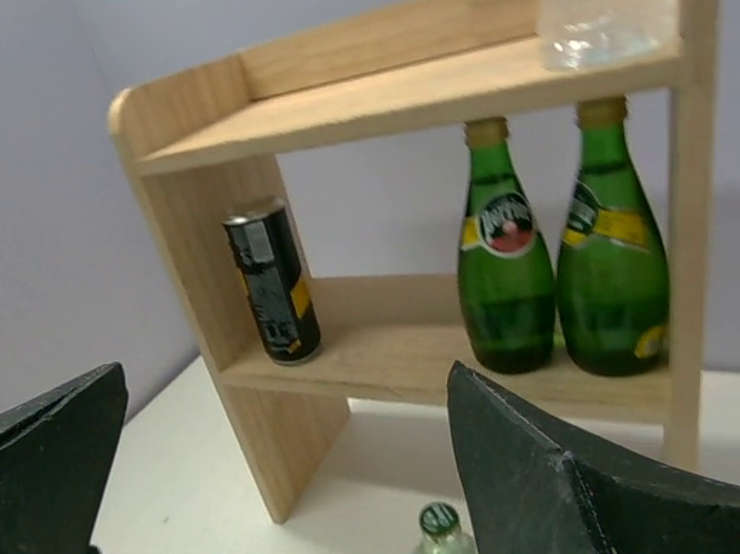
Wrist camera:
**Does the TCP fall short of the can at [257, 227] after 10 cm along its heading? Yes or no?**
yes

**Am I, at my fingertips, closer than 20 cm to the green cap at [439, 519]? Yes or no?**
no

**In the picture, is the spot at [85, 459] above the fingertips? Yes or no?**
No.

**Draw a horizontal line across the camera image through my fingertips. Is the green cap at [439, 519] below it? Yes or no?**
Yes.

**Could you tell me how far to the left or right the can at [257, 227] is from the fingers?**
Roughly 3.5 cm to the left.

